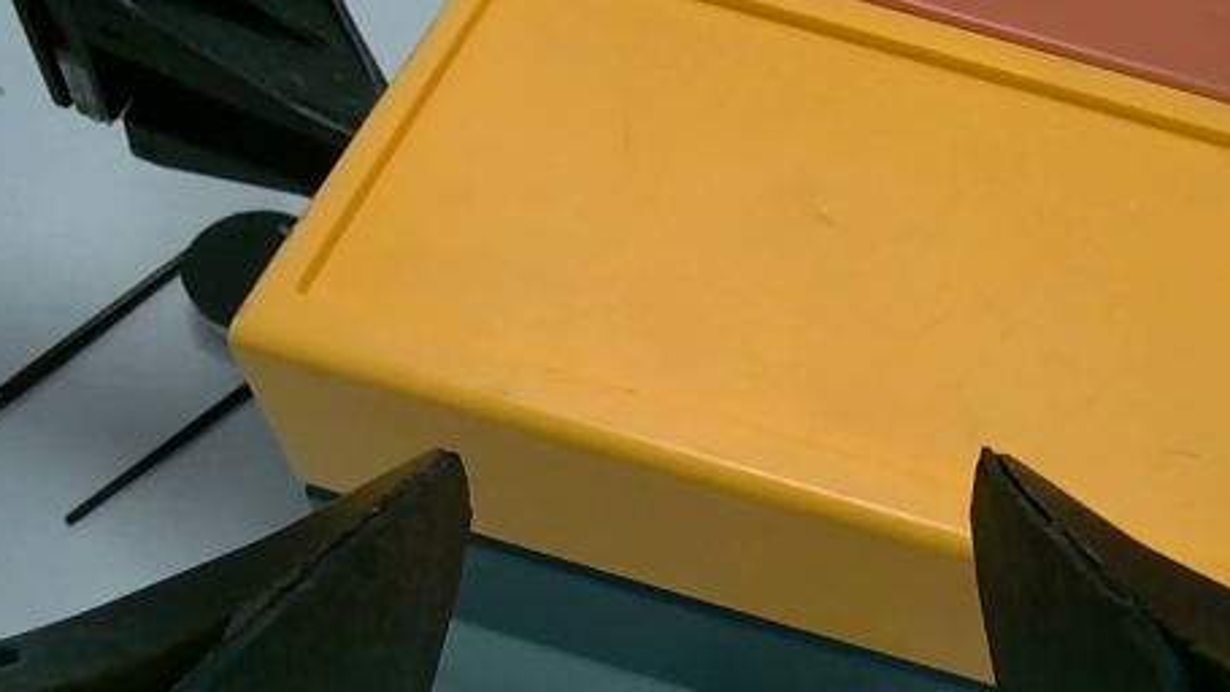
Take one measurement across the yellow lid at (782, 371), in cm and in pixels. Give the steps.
Physical size ≈ 17.2 cm
Edge pixels: (717, 600), (887, 8)
Size in pixels = √((887 - 717)² + (600 - 8)²) = 616 px
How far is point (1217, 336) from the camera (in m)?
0.259
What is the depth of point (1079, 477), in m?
0.231
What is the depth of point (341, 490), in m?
0.272
